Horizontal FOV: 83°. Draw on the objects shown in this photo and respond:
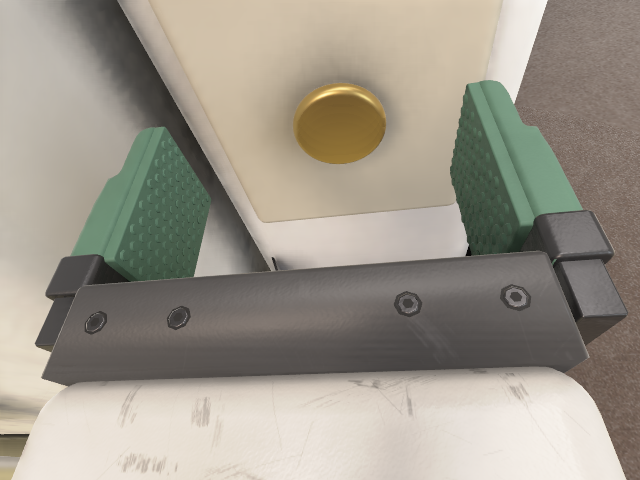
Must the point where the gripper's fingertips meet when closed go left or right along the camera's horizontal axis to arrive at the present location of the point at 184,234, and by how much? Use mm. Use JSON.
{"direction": "left", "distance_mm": 46}

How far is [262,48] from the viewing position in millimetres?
176

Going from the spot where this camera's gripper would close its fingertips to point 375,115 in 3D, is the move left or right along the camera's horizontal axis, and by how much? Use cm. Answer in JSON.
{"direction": "right", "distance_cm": 2.8}

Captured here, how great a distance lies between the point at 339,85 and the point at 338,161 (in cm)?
4.4

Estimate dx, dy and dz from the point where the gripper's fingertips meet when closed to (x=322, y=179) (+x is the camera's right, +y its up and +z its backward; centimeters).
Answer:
(0.3, 1.1, -12.4)

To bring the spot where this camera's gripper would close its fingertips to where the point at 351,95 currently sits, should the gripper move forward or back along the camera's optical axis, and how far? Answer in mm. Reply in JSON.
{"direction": "forward", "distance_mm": 38}

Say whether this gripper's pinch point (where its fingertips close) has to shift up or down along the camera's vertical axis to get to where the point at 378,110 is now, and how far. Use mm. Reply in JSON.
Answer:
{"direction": "up", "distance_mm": 31}

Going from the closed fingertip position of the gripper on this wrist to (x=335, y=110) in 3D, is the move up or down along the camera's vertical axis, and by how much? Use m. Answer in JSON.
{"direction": "up", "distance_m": 0.030}

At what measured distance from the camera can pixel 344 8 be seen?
16.1cm

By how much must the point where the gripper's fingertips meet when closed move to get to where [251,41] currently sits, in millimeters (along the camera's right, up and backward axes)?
(-32, 64, -46)

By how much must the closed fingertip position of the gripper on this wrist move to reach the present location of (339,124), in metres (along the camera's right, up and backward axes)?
(0.011, 0.026, -0.052)

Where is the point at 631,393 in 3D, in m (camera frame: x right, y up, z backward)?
(0.455, -0.224, -0.524)

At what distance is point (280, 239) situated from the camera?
15.75 inches

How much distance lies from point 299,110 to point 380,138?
4.4 cm

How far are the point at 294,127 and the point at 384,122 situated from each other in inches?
1.78

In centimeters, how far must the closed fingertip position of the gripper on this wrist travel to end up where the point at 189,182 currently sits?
4.8

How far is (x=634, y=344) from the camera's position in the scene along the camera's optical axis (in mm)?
559

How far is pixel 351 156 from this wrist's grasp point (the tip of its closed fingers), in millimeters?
73

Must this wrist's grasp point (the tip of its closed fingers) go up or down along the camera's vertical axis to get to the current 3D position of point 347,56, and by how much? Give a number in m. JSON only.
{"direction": "up", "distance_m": 0.060}

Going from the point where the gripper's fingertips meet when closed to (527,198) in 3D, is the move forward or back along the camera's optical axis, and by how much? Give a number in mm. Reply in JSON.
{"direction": "back", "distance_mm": 48}
